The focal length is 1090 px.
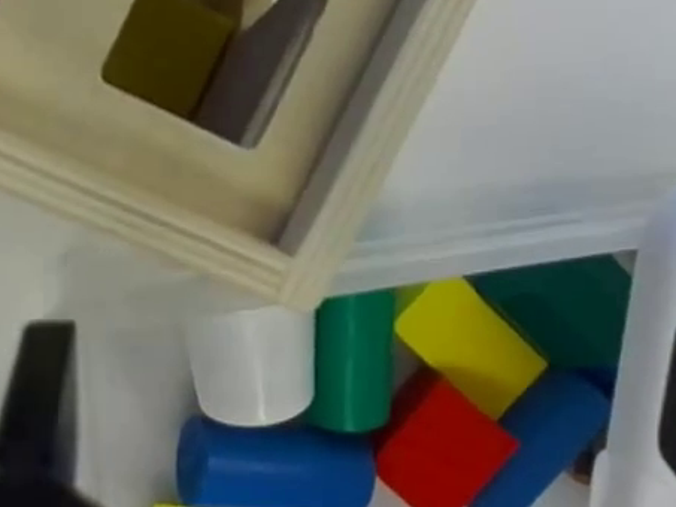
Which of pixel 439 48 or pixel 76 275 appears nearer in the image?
pixel 439 48

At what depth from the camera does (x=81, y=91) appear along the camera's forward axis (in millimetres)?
198

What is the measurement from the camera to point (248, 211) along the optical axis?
215 mm

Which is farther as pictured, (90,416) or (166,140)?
(90,416)

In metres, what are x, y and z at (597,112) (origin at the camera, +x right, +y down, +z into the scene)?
(0.087, -0.048, 0.393)

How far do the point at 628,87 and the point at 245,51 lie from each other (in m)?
0.17

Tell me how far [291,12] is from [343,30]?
0.03 meters

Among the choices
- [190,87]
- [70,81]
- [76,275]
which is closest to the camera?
[70,81]

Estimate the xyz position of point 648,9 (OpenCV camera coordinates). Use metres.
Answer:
(0.103, -0.083, 0.390)

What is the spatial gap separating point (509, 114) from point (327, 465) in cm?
13.2

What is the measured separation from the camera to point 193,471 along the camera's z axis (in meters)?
0.34

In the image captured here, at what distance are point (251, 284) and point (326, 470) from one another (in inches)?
6.27

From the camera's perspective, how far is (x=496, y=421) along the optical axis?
0.39 meters

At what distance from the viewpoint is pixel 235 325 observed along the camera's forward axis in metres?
0.32

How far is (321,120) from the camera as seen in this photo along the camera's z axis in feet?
0.71

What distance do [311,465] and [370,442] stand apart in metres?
0.03

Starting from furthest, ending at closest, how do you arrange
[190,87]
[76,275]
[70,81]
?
[76,275], [190,87], [70,81]

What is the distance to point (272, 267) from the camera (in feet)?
0.69

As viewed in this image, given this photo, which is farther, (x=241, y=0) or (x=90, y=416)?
(x=90, y=416)

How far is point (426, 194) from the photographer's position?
1.234ft

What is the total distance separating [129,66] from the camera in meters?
0.28

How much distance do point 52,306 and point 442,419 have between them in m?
0.13

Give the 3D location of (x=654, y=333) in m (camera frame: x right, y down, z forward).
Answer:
(0.073, 0.019, 0.274)
